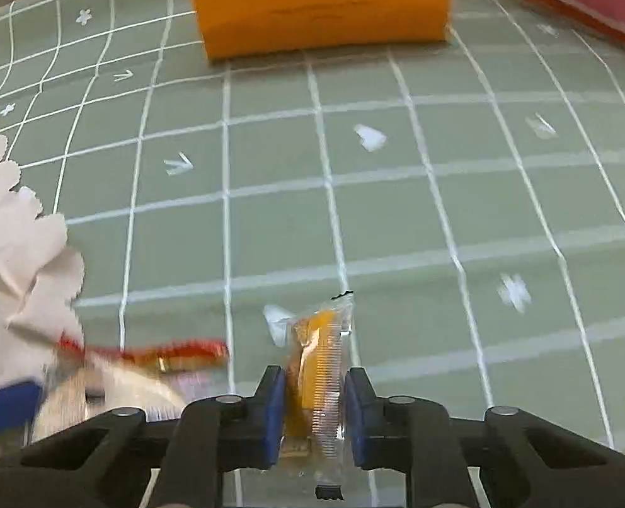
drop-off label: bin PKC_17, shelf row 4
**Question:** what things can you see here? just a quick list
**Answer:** dark gripper jaws, small clear-wrapped orange item, green gridded cloth, orange object, blurry package with a red edge, pale scalloped-edged thing

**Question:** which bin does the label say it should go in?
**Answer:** the label says it goes in bin PKC_17.

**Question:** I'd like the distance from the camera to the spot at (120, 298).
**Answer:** About 20 cm

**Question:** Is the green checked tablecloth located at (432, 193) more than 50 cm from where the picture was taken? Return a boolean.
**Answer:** False

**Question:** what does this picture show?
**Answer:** a gripper's dark jaws are at a small clear wrapper with something orange in it, above a green cloth with a white grid pattern.

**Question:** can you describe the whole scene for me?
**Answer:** a gripper's two dark jaws are closed around or lined up with a small clear-wrapped item with something orange inside, over a green cloth with white grid lines and little white shapes. to the left there's a pale scalloped-edged thing and a blurry package with a red edge. an orange object sits at the top, and part of something reddish shows in the top right corner.

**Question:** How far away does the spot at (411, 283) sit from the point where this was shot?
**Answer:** About 19 cm

